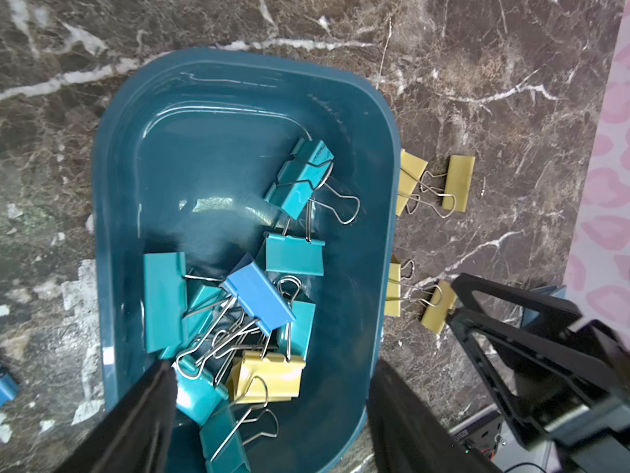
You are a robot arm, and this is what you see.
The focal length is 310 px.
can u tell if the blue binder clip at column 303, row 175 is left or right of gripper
right
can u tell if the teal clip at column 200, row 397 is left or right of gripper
left
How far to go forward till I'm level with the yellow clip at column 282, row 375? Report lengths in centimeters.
8.5
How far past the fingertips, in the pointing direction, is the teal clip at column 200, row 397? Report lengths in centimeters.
6.8
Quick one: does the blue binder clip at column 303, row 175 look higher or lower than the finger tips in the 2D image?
higher
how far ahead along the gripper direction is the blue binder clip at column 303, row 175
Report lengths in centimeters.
12.5
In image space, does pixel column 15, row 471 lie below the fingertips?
yes
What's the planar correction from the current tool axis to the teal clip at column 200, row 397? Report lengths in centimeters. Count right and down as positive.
(-4.8, 11.8)
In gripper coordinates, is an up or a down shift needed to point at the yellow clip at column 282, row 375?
down
